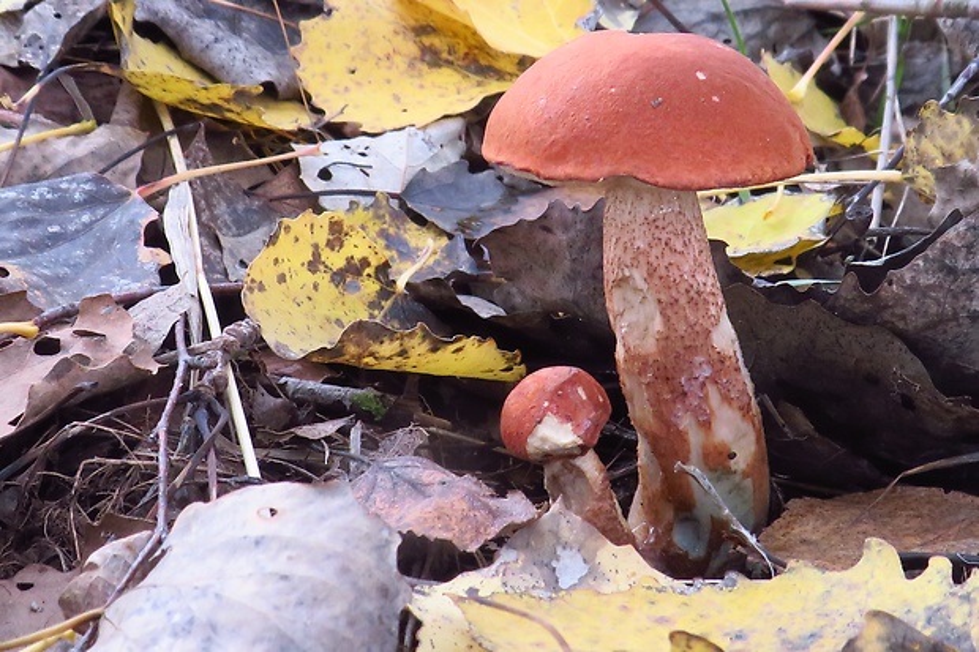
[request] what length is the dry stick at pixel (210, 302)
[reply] 9.9 cm.
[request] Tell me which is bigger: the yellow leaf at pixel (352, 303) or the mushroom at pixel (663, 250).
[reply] Larger one: the mushroom.
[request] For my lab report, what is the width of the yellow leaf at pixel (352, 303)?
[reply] Close to 4.7 cm.
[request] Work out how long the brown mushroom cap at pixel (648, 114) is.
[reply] 7.0 cm end to end.
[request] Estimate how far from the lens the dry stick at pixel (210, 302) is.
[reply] About 41.9 cm from the camera.
